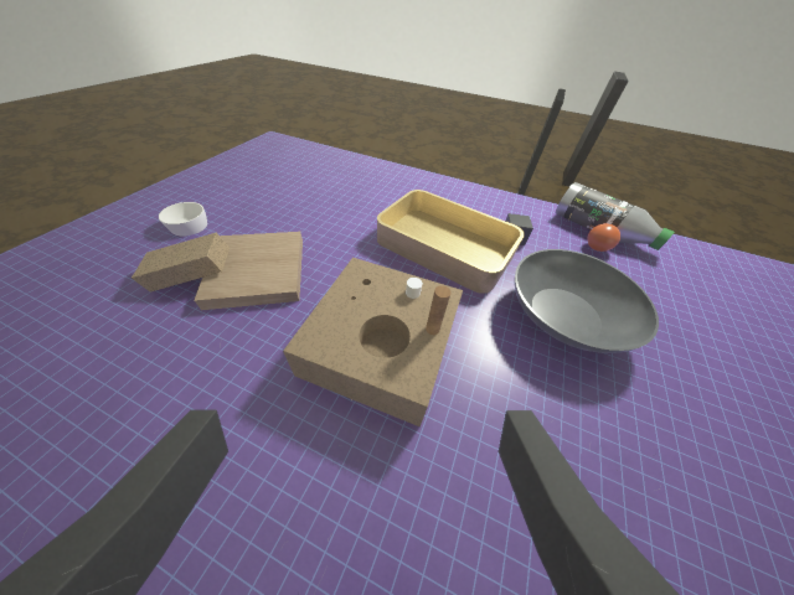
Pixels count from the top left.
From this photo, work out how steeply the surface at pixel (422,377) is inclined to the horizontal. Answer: 0°
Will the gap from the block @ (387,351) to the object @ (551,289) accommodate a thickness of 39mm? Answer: Yes
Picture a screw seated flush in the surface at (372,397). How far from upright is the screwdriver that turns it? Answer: 90°
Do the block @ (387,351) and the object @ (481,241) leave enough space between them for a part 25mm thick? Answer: Yes
